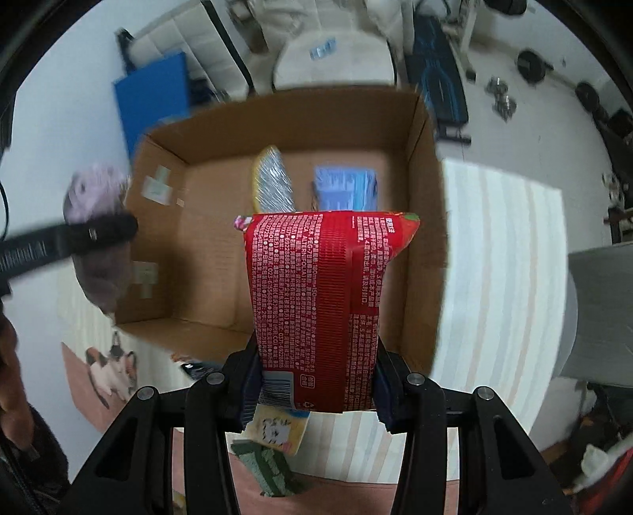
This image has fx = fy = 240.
- distance from the red printed packet at x=316, y=293 to the green scourer at x=269, y=468? (in millimeters) A rough figure will do.
- 317 mm
- Could you estimate how far the green scourer at x=269, y=468 is from the camera? (in millimeters) A rough figure will do.
- 247 mm
- The yellow sponge at x=281, y=429 vs the point at x=364, y=403: is the first one nearer the camera? (Y/N)
- N
- Tell me how far into the scene the red printed packet at x=316, y=293 sits, measured from the camera. (in millimeters) A rough figure will do.
- 83 mm
- Distance of the point at x=165, y=386 from the lens? (in millimeters) A rough figure will do.
- 331 mm
- Work out whether the point at x=426, y=94 or the point at x=359, y=344 is the more distant one.
- The point at x=426, y=94
- Which is nearest the camera out of the point at x=262, y=450 and the point at x=131, y=226?
- The point at x=131, y=226
